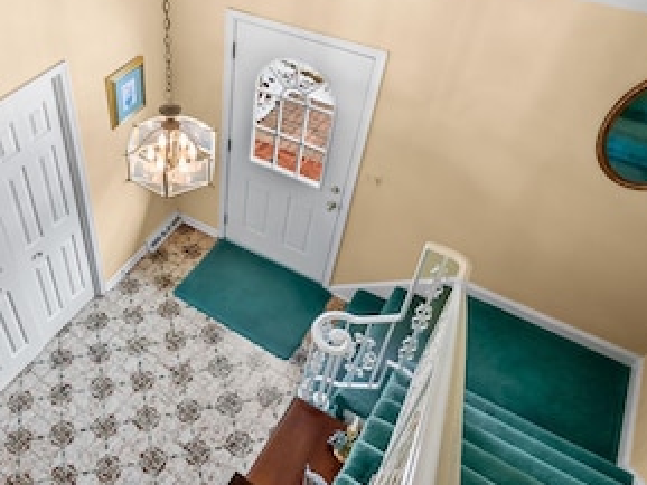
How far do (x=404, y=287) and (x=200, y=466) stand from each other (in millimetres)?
1799

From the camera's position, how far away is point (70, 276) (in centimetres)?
374

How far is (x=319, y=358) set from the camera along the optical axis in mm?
3204

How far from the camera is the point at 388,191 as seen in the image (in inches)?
153

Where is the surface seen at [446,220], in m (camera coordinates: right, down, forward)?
(0.69, -0.16, 3.83)

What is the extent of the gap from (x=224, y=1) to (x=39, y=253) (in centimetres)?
200

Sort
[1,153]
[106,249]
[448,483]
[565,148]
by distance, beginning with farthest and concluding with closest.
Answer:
1. [106,249]
2. [565,148]
3. [1,153]
4. [448,483]

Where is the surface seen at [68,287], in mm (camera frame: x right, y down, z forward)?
(-1816, 325, 3758)

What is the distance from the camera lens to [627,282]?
3647 millimetres

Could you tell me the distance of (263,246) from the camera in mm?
4685

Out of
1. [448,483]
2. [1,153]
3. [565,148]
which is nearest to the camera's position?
[448,483]

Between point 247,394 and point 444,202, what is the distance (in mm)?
1760

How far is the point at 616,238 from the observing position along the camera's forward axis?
350 cm

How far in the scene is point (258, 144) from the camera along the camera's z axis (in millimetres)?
4129

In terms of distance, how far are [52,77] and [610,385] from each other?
3668 millimetres

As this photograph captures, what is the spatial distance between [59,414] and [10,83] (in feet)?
6.94

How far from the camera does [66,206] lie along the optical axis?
343 centimetres

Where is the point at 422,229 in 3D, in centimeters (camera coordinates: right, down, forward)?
(56, -11, 393)

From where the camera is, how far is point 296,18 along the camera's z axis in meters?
3.35

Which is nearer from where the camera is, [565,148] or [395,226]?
[565,148]

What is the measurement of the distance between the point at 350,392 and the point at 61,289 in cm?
201

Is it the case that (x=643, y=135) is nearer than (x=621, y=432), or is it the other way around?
(x=643, y=135)

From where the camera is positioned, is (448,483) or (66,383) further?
(66,383)
